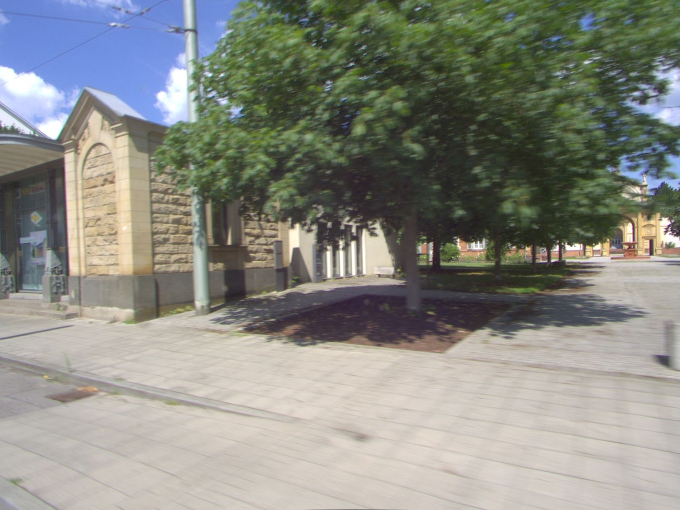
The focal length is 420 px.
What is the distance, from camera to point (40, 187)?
44.2 feet

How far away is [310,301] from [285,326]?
3.06 meters

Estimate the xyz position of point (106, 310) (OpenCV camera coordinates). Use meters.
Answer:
(-5.68, 1.29, 10.31)

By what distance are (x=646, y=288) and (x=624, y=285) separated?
1.62 metres

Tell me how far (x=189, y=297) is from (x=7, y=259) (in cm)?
767

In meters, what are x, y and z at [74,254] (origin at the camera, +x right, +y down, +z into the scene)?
(-6.88, -0.02, 11.05)

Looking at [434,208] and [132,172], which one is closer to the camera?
[434,208]

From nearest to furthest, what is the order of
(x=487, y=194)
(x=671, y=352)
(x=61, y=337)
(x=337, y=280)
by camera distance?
(x=671, y=352)
(x=487, y=194)
(x=61, y=337)
(x=337, y=280)

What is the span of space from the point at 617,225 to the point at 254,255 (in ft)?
31.2

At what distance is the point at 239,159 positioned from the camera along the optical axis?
553 centimetres

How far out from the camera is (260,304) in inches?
453

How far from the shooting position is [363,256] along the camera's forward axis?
20.3 m

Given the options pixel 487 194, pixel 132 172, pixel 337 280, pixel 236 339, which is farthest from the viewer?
pixel 337 280

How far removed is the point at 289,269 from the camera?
554 inches

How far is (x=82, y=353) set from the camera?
711 centimetres

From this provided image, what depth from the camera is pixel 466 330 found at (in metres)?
7.34

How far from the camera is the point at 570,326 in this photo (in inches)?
289

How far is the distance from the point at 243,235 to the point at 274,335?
5.38 m

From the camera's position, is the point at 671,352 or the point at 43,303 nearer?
the point at 671,352

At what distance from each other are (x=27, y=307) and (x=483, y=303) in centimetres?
1292

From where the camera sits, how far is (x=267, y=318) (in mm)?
9303

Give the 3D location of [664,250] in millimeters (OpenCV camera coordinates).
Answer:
(50595, -718, 63564)

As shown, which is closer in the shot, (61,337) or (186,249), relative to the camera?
(61,337)
